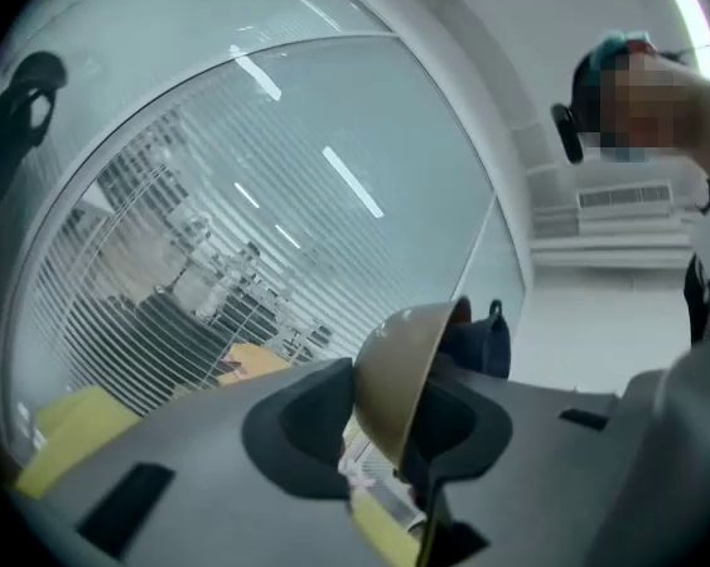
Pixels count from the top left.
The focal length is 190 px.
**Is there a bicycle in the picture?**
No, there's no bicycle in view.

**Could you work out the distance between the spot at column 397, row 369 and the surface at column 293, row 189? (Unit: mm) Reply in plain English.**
Just about 439 mm.

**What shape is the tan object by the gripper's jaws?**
It's rounded and hollow, like half a sphere.

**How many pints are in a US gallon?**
8 pints

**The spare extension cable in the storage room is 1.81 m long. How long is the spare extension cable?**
1.81 m

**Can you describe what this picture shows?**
A fisheye view from a gripper with a tan bowl at its dark jaws, a large glass panel with blinds behind it, and a person with a blurred face at the upper right.

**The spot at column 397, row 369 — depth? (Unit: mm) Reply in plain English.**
Roughly 91 mm.

